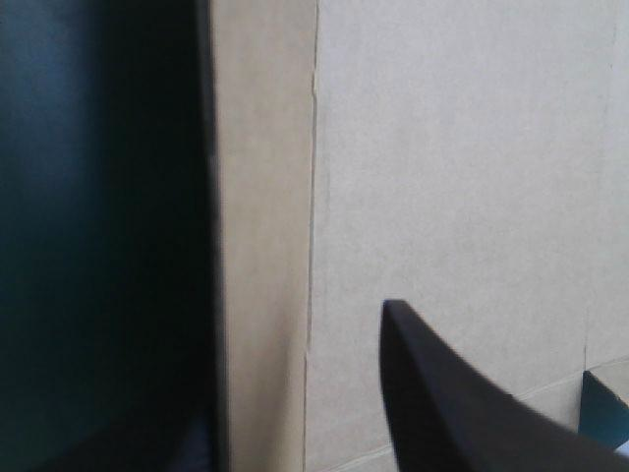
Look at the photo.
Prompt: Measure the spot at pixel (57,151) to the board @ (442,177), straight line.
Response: The distance is about 15 cm.

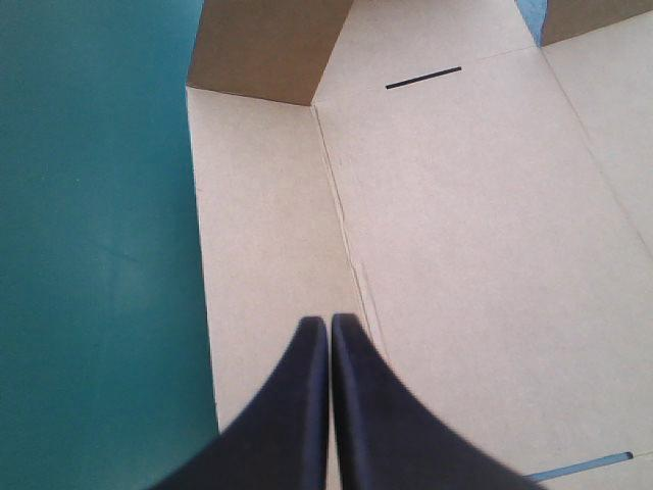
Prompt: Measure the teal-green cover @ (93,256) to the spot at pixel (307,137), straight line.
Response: The distance is about 18 cm.

